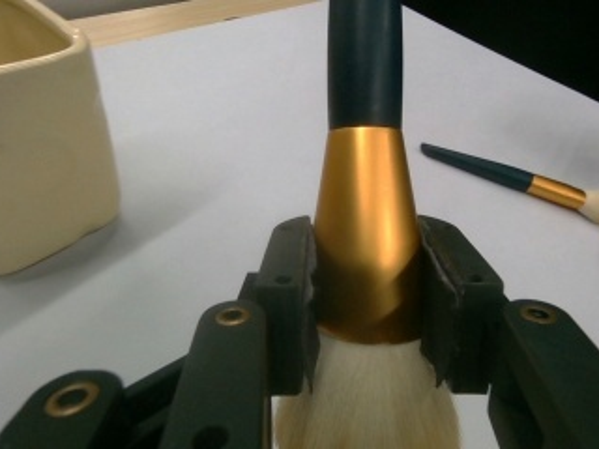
Query: Width across the gold ferrule seen at x=365, y=231, please. Use a full sentence.
Result: For the gold ferrule seen at x=365, y=231, the width is 2.1 cm.
Query: Work out how far the gold ferrule seen at x=365, y=231 is from the camera's viewpoint. Use a full sentence.
Result: The distance between the lens and the gold ferrule seen at x=365, y=231 is 7.7 cm.
Query: Along its longest axis, how long is the gold ferrule seen at x=365, y=231? Use a full sentence.
Result: The actual length of the gold ferrule seen at x=365, y=231 is close to 4.2 cm.
Query: the large makeup brush seen at x=375, y=405 or the cup seen at x=25, y=191 nearer to camera
Use a full sentence.
Result: Between the cup seen at x=25, y=191 and the large makeup brush seen at x=375, y=405, the nearer to the camera turns out to be the large makeup brush.
